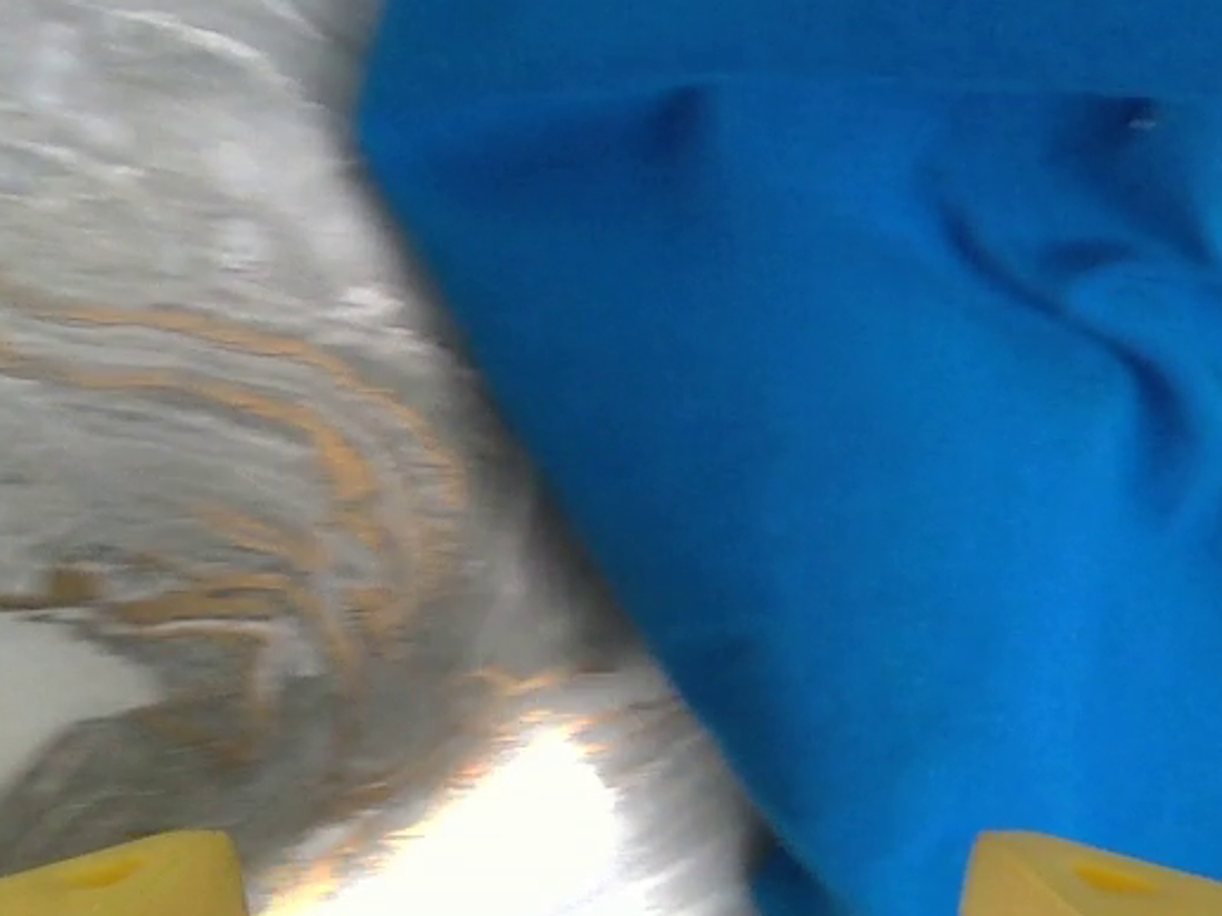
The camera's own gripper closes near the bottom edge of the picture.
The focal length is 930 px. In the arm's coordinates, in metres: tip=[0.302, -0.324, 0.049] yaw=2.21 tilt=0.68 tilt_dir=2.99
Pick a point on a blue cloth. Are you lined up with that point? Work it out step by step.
Blue cloth: pixel (890, 297)
Spot straight below the gripper: (480, 810)
Error right in the picture ≈ 0.050 m
Error up in the picture ≈ 0.067 m
Picture right, in the arm's axes = (cos(yaw), sin(yaw)) = (cos(2.21), sin(2.21)) = (-0.597, 0.803)
Picture up, in the arm's axes = (-sin(yaw), cos(yaw)) = (-0.803, -0.597)
Move = error right * picture right + error up * picture up = 0.050 * (-0.597, 0.803) + 0.067 * (-0.803, -0.597) = (-0.084, 0.000) m
Target = tip + move = (0.302, -0.324) + (-0.084, 0.000) = (0.218, -0.324) m
Length of the move = sqrt((-0.084)^2 + 0.000^2) = 0.084 m
Lined up (within 0.02 m)? 0.084 >= 0.02, so no
